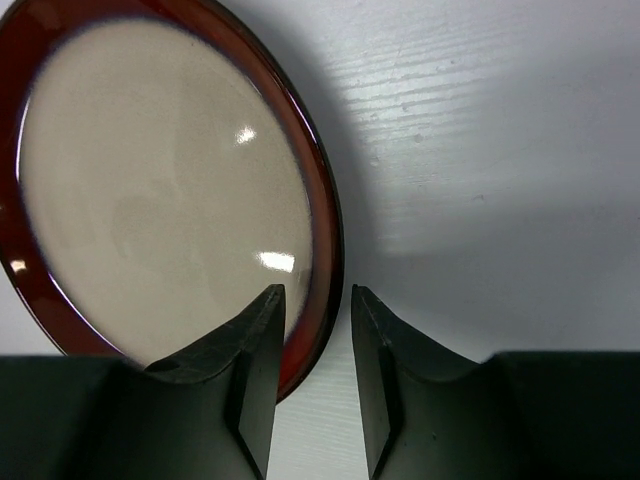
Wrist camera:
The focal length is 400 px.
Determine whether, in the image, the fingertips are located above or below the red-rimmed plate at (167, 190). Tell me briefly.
In the image, the fingertips are below the red-rimmed plate at (167, 190).
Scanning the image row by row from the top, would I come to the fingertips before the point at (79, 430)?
Yes.
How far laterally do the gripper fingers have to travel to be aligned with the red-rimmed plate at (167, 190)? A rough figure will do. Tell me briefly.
7 centimeters to the left to line up with the red-rimmed plate at (167, 190).
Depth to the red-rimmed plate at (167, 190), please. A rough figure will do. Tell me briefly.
Around 17 centimeters.
